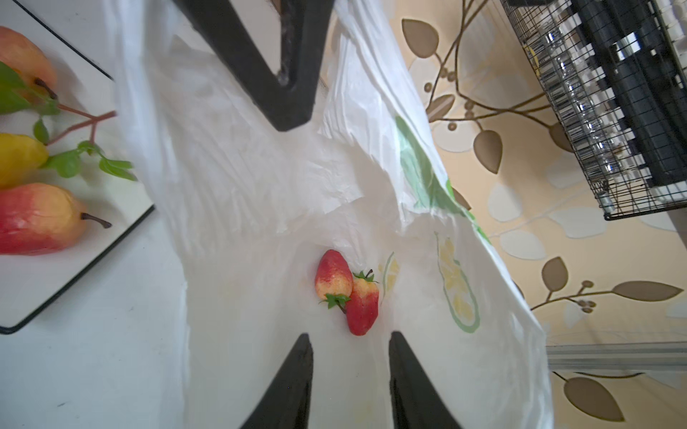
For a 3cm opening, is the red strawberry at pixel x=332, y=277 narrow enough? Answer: no
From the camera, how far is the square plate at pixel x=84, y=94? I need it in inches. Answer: The depth is 9.8in.
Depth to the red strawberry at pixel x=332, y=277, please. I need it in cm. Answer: Somewhere near 32.6cm.
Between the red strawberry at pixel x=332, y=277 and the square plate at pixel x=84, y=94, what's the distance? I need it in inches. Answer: They're about 13.0in apart.
